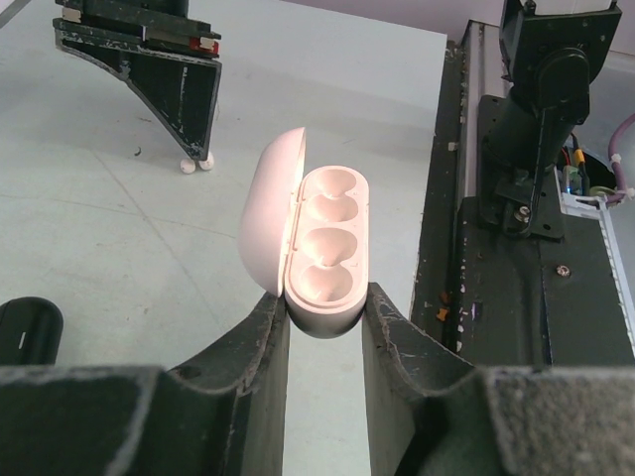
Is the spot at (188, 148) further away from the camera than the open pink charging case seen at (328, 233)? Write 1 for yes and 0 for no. 1
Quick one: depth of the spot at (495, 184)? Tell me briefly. Roughly 0.361 m from the viewpoint.
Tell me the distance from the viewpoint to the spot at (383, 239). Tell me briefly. Looks like 0.332 m.
